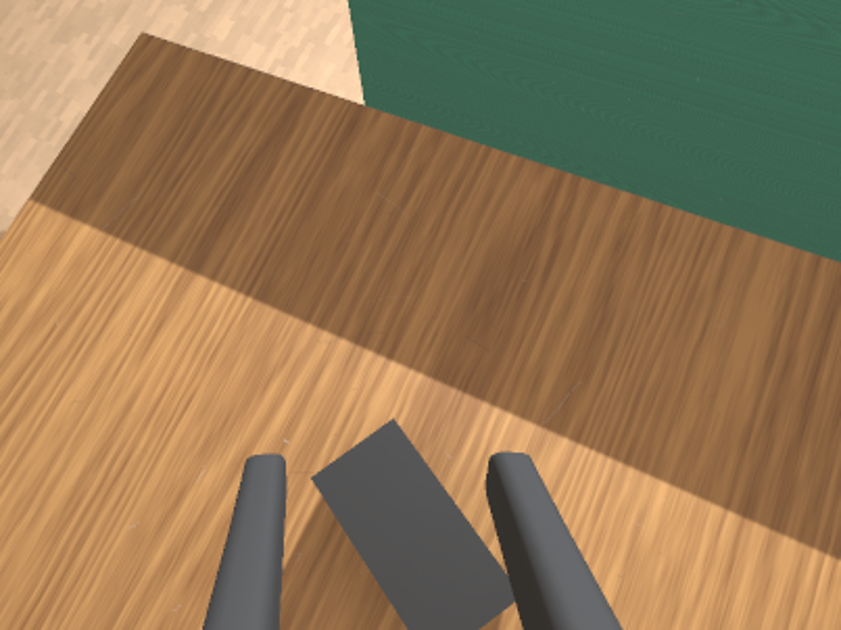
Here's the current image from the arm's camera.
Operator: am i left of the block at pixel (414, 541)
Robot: yes
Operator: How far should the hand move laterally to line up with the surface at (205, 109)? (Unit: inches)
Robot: left: 3in
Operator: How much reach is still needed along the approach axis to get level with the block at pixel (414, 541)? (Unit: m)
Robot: 0.12m
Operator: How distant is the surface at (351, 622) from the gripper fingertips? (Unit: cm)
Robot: 25cm
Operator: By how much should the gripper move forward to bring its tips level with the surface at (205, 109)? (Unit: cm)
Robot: 37cm
